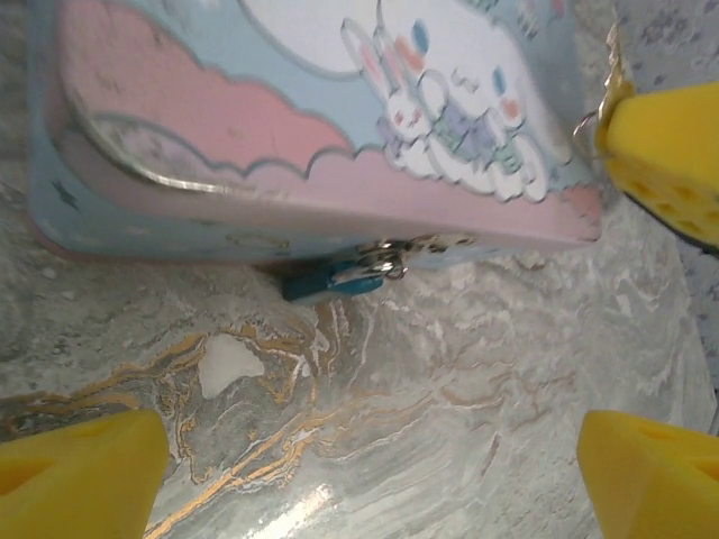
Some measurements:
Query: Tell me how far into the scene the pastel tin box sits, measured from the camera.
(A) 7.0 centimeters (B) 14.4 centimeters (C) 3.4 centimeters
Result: A
